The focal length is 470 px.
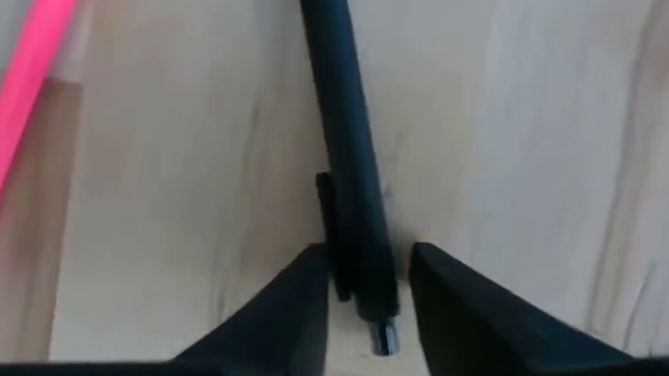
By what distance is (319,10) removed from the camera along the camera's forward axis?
0.300 feet

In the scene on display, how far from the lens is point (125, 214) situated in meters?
0.101

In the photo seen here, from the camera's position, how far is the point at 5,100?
0.096 meters

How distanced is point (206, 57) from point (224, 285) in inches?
1.91

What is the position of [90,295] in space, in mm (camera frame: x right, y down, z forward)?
(-54, 24, 103)

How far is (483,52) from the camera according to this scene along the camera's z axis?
0.315 ft

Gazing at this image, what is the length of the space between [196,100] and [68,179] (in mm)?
32

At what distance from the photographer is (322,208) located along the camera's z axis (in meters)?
0.099

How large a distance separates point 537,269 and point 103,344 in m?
0.097

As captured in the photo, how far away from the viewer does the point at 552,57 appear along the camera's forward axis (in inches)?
3.78

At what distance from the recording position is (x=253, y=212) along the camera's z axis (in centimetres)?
10.0

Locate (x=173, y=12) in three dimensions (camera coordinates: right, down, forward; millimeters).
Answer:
(-33, -36, 95)

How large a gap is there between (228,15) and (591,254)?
9.2 cm

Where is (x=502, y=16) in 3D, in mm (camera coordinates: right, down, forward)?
(34, -35, 95)

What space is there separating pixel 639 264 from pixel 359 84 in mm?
72

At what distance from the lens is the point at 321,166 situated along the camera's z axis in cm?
9.9

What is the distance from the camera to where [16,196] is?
10.0 centimetres
